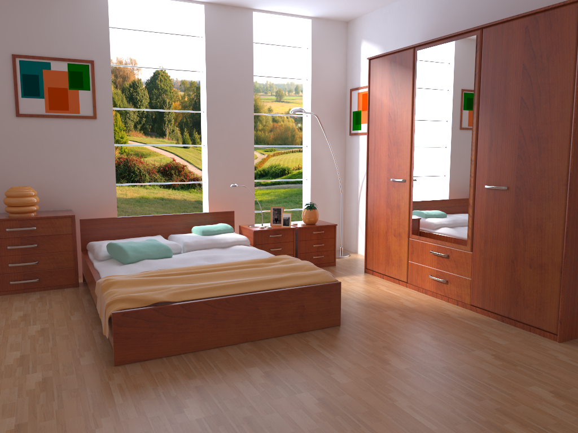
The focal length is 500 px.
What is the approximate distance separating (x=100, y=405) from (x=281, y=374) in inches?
34.4

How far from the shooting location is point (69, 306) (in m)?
3.71

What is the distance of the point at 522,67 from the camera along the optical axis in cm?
313

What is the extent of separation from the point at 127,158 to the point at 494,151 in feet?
16.0

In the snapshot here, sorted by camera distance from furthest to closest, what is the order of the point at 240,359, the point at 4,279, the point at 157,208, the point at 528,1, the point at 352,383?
the point at 157,208 → the point at 4,279 → the point at 528,1 → the point at 240,359 → the point at 352,383

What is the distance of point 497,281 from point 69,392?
2.68 metres

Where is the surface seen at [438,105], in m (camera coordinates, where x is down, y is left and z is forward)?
(-0.84, -1.13, 3.78)

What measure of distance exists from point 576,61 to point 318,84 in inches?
120

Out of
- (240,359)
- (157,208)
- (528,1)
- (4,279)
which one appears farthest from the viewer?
(157,208)

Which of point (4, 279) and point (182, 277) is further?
point (4, 279)

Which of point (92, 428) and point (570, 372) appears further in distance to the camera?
point (570, 372)

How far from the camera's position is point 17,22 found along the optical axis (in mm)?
4191

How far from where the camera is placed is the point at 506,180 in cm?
328

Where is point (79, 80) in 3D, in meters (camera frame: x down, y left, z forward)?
(-1.21, 1.86, 4.45)

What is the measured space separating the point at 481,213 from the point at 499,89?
2.76ft

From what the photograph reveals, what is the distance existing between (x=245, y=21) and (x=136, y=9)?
2.27 meters

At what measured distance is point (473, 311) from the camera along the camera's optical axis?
359 centimetres

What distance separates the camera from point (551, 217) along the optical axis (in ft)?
9.88

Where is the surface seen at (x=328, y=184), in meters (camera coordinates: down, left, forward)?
(-0.37, -0.45, 5.73)

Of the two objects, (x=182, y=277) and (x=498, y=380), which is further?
(x=182, y=277)

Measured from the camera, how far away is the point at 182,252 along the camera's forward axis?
13.9 feet

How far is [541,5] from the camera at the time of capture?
349 centimetres

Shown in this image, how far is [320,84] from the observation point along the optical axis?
5545 mm
